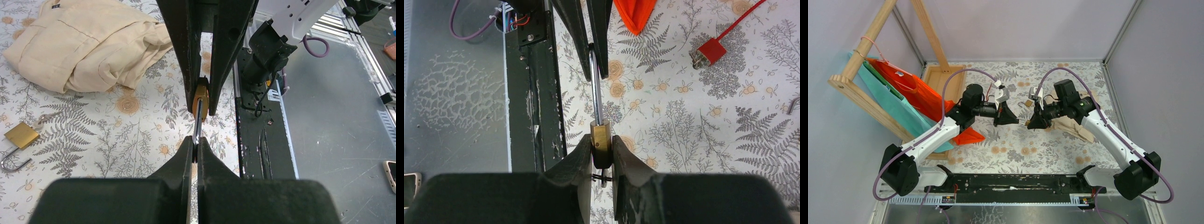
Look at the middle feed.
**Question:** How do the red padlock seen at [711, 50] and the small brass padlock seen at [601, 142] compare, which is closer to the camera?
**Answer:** small brass padlock

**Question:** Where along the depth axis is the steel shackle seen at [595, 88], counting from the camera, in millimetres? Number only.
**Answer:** 127

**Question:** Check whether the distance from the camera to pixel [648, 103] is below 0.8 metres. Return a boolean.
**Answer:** true

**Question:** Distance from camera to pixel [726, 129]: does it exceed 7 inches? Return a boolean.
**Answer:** true

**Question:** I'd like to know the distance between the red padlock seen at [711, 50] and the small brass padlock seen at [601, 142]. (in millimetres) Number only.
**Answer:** 291

